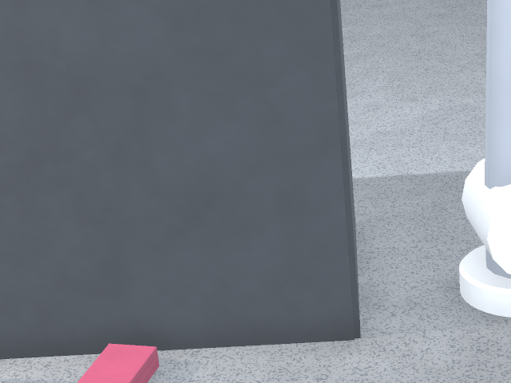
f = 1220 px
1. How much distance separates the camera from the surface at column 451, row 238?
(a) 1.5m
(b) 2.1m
(a)
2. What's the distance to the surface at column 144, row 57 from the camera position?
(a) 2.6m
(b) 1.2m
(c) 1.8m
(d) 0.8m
(b)
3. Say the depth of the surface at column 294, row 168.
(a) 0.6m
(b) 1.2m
(b)
